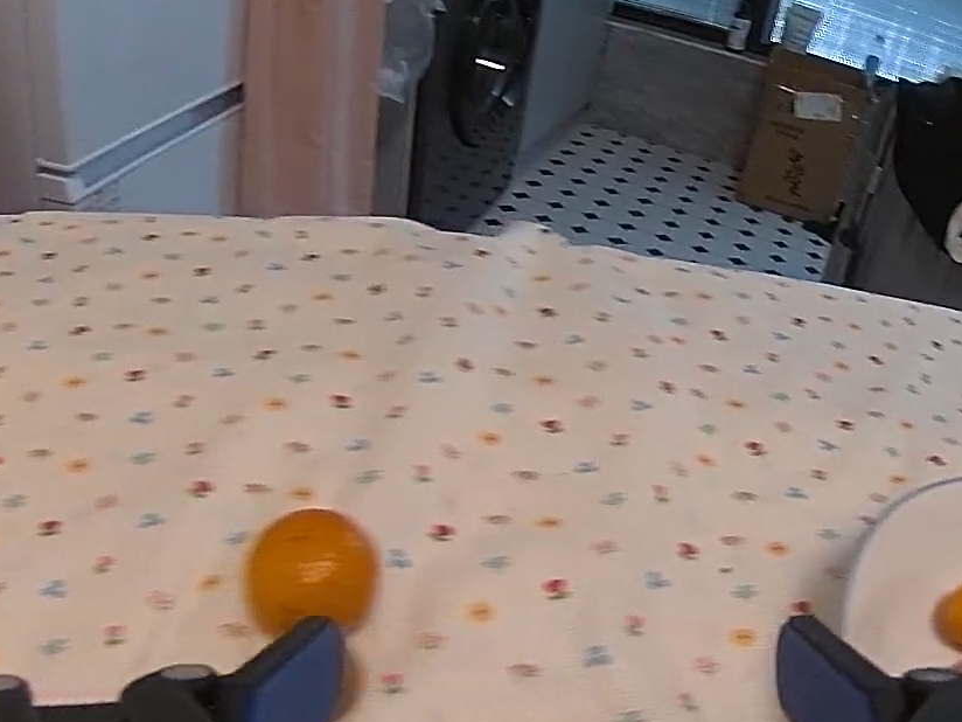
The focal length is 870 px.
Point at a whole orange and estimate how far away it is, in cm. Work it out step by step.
Position in the image: (309, 563)
Endpoints: (246, 575), (376, 564)
Apparent size = sqrt((376 - 246)^2 + (575 - 564)^2) = 130 px
Physical size ≈ 3.7 cm
Depth = focal length * physical size / apparent size = 870 * 3.7 / 130 = 24.8 cm
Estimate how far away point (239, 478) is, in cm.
28.8
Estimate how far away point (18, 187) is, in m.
0.777
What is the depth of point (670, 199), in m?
2.367
